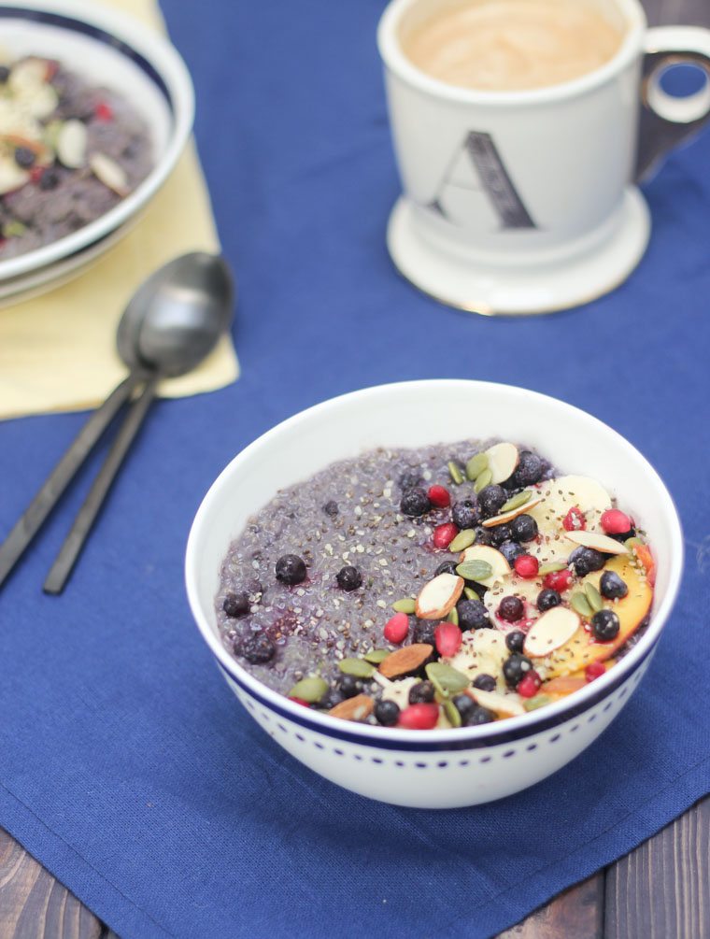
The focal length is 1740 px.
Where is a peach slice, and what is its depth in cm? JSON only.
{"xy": [627, 623], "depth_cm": 51.7}
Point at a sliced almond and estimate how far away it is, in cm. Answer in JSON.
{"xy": [596, 542], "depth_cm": 53.5}
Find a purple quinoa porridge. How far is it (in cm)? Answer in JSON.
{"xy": [433, 587], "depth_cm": 53.9}
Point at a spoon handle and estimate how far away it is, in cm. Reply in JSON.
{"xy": [99, 491], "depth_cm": 64.9}
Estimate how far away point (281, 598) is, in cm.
54.5
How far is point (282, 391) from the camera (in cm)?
69.2
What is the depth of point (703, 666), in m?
0.576
